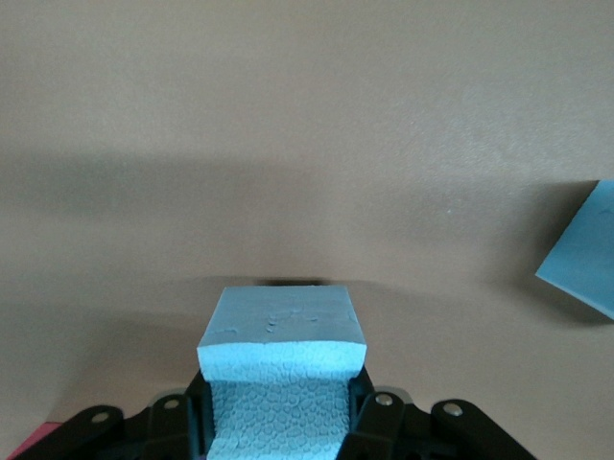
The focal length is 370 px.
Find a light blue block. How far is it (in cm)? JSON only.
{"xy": [282, 350], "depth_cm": 13.1}
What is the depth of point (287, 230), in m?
0.200
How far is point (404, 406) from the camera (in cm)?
11.2
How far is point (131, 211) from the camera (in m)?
0.201
